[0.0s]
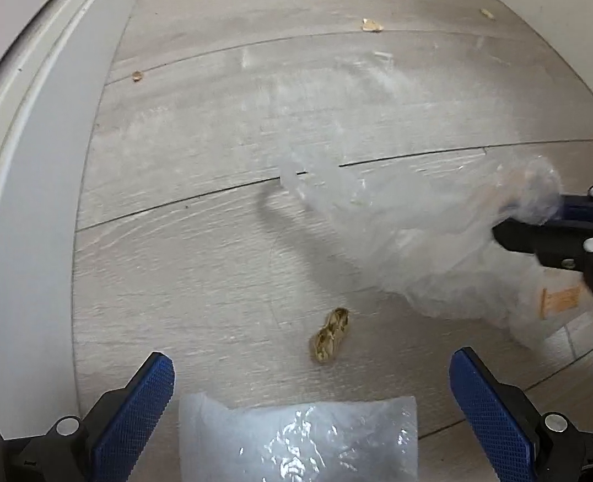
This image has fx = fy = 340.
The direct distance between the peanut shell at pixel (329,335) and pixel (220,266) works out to 7.2 cm.
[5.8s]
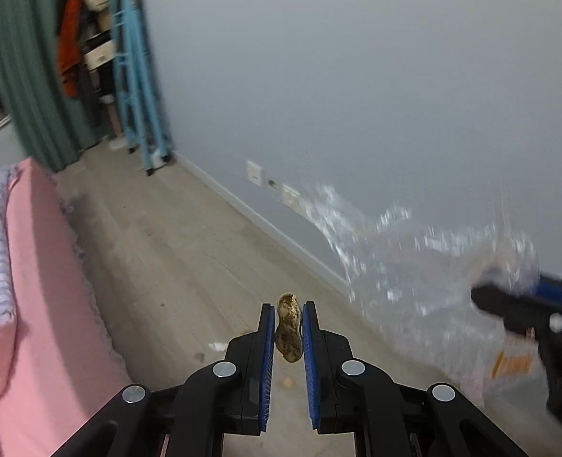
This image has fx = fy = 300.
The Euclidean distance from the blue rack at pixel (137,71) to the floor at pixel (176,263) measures 103.8 cm.
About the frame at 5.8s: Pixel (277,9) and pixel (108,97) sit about 157.0 cm from each other.
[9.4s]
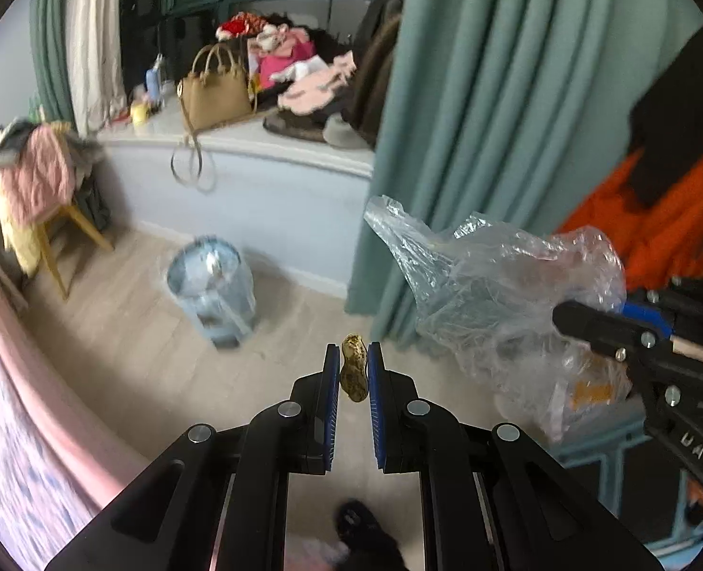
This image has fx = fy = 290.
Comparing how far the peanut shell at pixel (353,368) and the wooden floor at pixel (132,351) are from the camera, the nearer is the peanut shell.
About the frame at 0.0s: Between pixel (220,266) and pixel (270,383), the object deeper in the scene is pixel (220,266).
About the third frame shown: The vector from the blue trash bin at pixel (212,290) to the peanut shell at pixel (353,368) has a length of 70.5 cm.
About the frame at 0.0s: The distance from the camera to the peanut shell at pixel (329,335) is 16.7 cm.
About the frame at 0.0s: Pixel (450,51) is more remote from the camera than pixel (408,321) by 11.4 cm.
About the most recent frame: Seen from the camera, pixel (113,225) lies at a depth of 128.3 cm.
